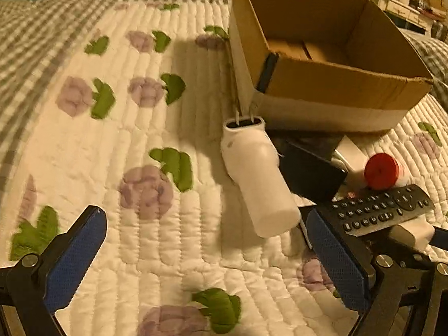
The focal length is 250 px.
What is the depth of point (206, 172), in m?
0.200
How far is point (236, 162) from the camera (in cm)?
18.8
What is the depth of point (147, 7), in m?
0.387
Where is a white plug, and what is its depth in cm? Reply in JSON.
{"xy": [250, 154], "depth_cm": 18.6}
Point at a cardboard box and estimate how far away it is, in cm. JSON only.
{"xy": [319, 78], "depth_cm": 17.8}
